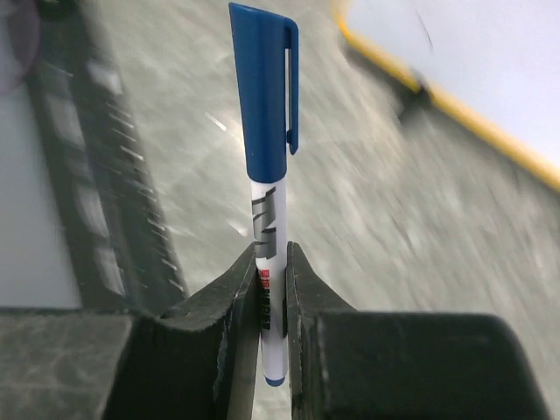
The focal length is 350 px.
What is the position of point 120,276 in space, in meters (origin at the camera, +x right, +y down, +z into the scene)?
(-0.164, 0.068, 0.336)

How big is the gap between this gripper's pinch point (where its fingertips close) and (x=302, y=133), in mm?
176

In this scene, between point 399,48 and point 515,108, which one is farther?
point 399,48

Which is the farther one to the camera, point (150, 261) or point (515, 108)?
point (150, 261)

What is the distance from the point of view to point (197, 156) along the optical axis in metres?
0.33

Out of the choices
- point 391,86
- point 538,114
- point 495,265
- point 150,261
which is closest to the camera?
point 538,114

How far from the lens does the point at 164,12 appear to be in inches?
13.88

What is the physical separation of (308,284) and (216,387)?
0.04 meters

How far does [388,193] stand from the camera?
11.00 inches

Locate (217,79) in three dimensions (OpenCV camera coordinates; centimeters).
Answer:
(-6.6, -12.4, 32.9)

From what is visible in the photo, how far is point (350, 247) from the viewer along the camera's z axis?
0.932 ft

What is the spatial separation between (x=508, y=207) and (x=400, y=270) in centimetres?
9.3

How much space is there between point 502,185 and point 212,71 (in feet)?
0.90

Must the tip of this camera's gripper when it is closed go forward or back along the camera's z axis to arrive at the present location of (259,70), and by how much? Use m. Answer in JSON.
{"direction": "back", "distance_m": 0.072}

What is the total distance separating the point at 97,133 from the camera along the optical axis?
1.180 ft

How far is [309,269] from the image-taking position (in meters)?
0.12

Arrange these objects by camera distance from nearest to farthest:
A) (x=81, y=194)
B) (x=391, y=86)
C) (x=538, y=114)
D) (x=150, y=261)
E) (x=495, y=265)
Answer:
(x=538, y=114), (x=495, y=265), (x=391, y=86), (x=150, y=261), (x=81, y=194)

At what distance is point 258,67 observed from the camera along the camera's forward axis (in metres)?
0.08

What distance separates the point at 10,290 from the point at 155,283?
0.19 metres

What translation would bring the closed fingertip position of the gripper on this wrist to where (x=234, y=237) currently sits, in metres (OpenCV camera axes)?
(-0.041, 0.008, 0.162)

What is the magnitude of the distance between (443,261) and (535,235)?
0.07 m

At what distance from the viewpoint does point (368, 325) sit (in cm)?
3.4

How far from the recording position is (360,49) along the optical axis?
0.28 metres

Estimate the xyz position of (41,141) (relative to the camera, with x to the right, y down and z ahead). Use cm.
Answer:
(-27.2, -7.4, 37.7)

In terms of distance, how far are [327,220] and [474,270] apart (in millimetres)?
118

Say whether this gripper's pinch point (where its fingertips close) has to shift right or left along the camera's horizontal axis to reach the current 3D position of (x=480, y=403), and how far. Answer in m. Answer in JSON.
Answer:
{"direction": "right", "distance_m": 0.022}

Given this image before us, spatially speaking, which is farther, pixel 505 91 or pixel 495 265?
pixel 495 265
